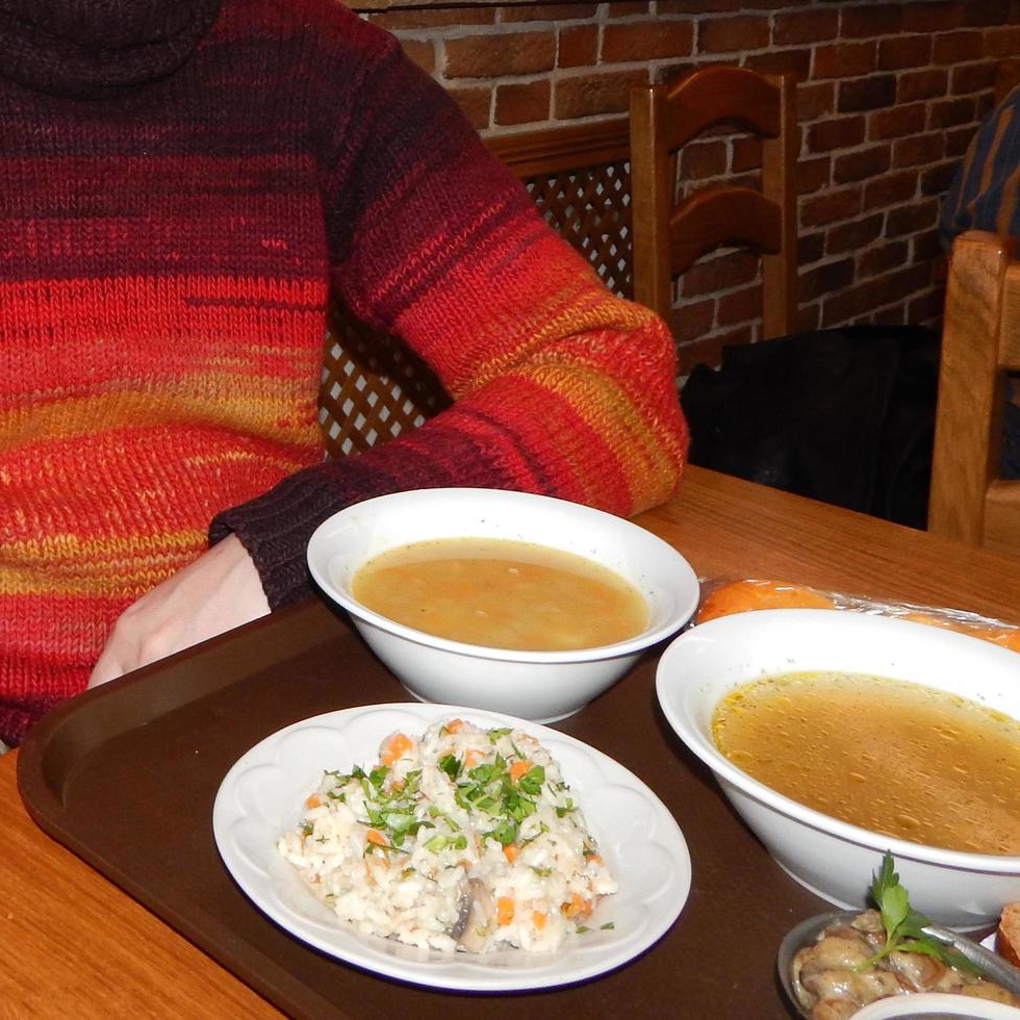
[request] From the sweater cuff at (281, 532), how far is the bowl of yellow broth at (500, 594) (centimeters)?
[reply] About 12.9 cm.
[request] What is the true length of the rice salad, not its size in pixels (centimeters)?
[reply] About 12.6 cm.
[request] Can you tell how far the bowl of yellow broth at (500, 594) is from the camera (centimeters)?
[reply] About 97.0 cm.
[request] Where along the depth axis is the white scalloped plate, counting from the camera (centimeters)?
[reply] About 87.5 cm.
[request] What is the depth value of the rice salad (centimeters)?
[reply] About 80.5 cm.
